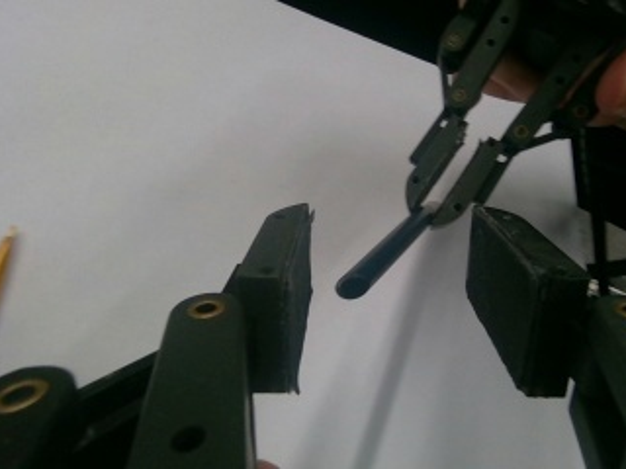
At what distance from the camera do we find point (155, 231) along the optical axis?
0.725 ft

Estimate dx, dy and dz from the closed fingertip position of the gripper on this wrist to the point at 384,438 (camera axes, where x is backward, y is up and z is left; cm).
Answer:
(-5.9, -7.7, -1.0)

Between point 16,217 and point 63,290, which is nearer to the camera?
point 63,290

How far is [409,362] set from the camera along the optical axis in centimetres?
19.8

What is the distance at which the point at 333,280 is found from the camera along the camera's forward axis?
0.223 metres

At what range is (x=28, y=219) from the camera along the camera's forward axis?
0.210 meters

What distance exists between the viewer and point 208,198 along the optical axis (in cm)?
24.6

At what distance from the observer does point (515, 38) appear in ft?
0.530

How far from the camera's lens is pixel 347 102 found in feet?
1.186

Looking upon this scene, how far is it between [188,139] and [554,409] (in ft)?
0.847

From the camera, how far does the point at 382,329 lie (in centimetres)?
20.8

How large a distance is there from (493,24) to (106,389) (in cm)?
16.6

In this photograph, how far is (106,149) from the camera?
25.5 cm

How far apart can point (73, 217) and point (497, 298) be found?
0.669 feet

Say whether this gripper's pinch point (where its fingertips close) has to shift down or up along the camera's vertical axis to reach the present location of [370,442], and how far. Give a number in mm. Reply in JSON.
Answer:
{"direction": "down", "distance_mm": 77}

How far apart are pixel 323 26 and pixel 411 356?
395mm

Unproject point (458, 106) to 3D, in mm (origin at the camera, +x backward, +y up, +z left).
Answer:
(-154, 48, -54)

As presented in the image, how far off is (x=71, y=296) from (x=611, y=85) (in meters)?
0.224

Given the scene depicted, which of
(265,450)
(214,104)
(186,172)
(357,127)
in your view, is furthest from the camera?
(357,127)

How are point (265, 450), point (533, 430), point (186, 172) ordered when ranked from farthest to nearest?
point (186, 172)
point (533, 430)
point (265, 450)

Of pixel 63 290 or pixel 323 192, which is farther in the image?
pixel 323 192

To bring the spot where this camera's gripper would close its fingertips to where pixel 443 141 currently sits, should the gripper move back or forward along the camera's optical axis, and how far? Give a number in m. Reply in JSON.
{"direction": "forward", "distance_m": 0.043}

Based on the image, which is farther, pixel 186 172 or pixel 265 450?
pixel 186 172

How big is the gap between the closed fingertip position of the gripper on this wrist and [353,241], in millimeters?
136

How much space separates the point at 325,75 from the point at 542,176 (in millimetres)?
213

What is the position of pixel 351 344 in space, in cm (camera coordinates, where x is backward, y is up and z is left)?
(-19.8, -5.2, -1.8)

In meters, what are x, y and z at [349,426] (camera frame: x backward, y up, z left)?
(-0.171, -0.078, -0.015)
